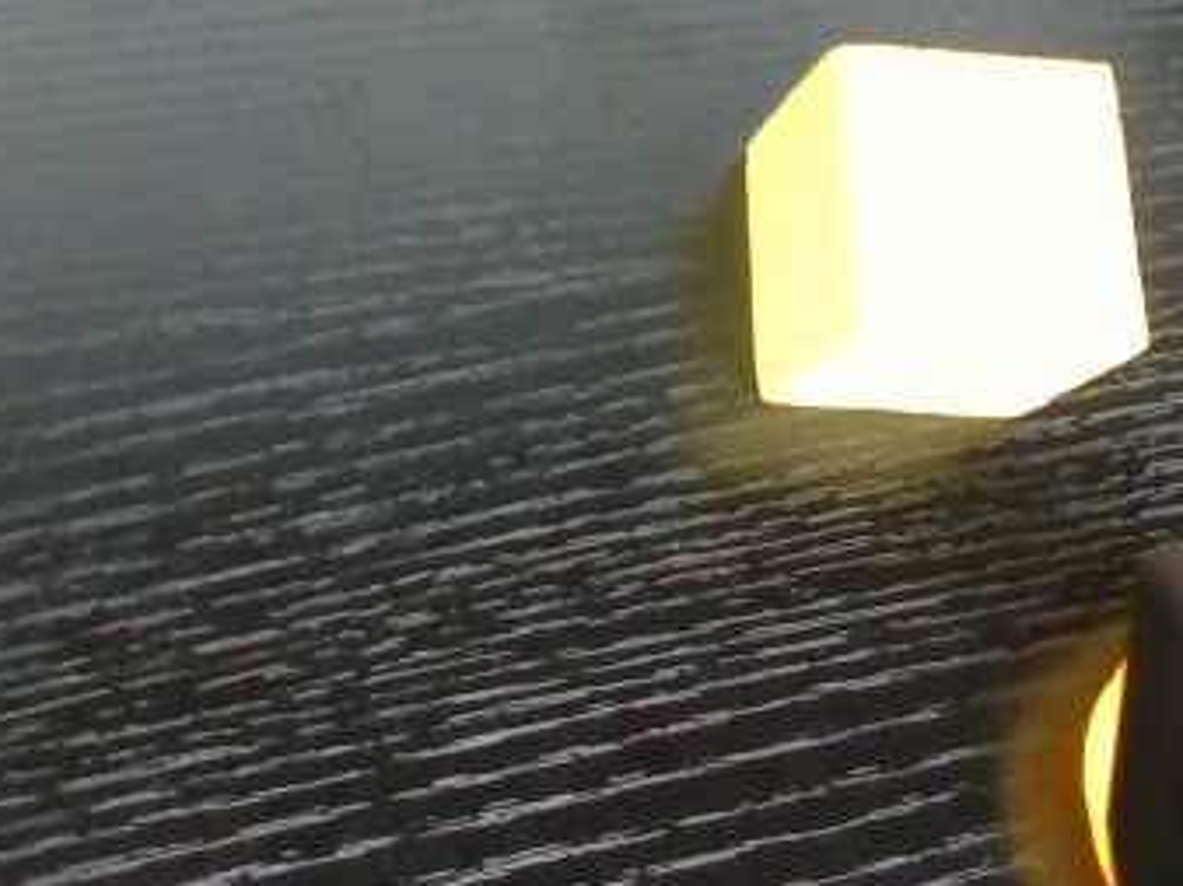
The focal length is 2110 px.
I need the width of the yellow cube at (939, 190). In millimetres, please.
49
